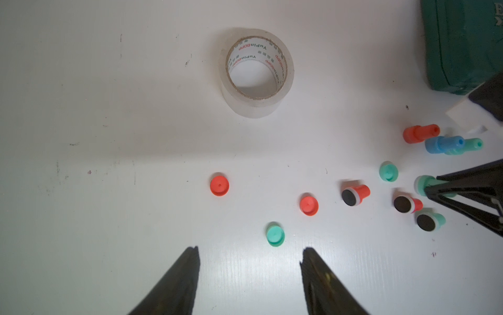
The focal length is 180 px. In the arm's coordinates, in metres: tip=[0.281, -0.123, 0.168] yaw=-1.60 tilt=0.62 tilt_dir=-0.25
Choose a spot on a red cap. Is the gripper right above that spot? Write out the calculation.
Red cap: pixel (219, 185)
Going straight down, the gripper lands at: (234, 210)
Error right in the image ~ -0.022 m
Error up in the image ~ 0.032 m
Image right, in the arm's axes = (cos(yaw), sin(yaw)) = (cos(-1.60), sin(-1.60)) = (-0.029, -1.000)
Image up, in the arm's axes = (-sin(yaw), cos(yaw)) = (1.000, -0.029)
Move = error right * image right + error up * image up = -0.022 * (-0.029, -1.000) + 0.032 * (1.000, -0.029) = (0.033, 0.021) m
New position = tip + move = (0.281, -0.123) + (0.033, 0.021) = (0.314, -0.102) m
Distance to move = sqrt(0.033**2 + 0.021**2) = 0.039 m
Lined up (within 0.02 m)? 0.039 >= 0.02, so no
